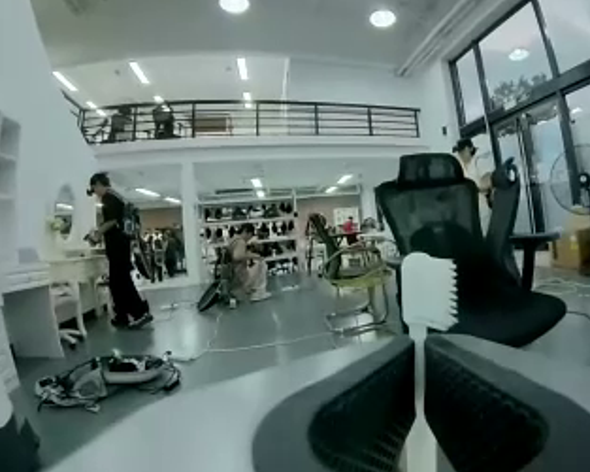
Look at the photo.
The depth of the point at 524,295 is 2.8 feet.
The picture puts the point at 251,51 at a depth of 19.9 feet.
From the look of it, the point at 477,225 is 3.7 feet from the camera.
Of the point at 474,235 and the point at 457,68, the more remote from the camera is the point at 457,68.
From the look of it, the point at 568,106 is 8.5 feet from the camera.
